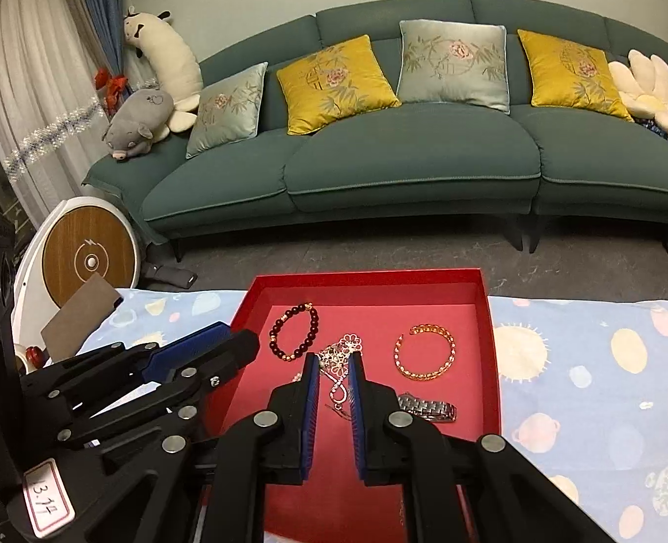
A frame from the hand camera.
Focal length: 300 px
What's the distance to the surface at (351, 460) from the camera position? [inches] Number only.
8
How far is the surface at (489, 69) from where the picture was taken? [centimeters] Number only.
76
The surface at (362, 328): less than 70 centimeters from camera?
yes
